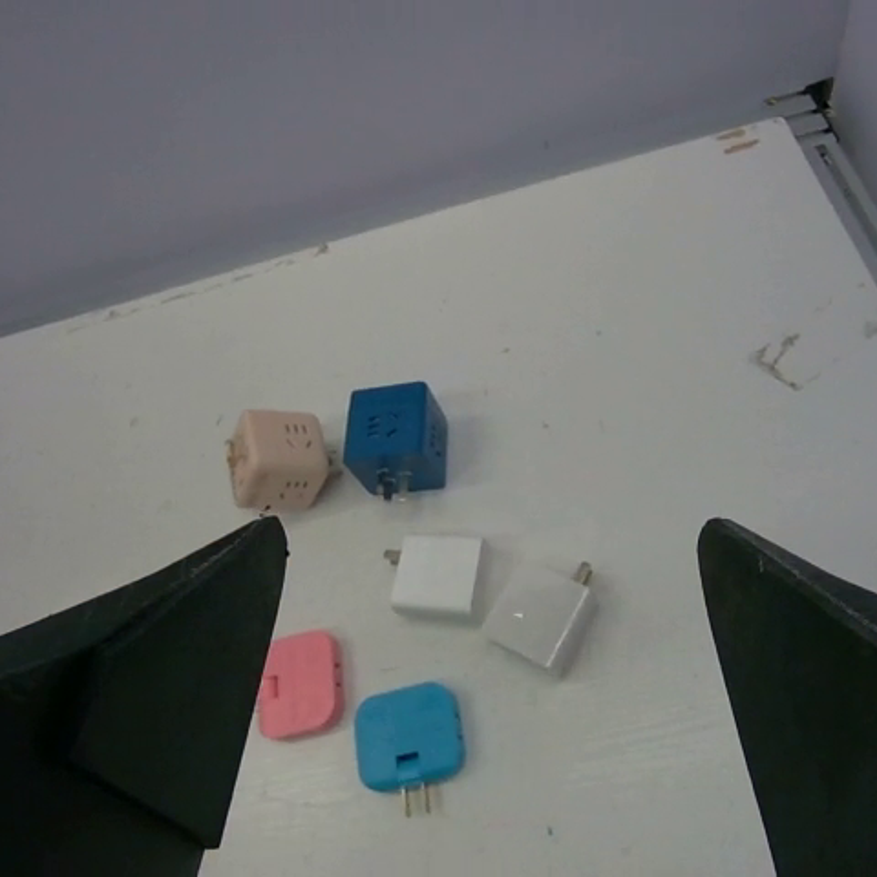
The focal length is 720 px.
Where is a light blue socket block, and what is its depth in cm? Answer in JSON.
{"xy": [406, 729], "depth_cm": 43.9}
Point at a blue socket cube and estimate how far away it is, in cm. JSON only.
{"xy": [395, 439], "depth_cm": 49.6}
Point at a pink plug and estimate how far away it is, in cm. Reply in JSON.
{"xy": [302, 689], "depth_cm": 46.7}
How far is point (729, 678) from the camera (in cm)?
13.0
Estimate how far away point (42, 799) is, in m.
0.071
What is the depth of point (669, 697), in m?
0.430
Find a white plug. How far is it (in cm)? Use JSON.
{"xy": [541, 616], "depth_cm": 44.3}
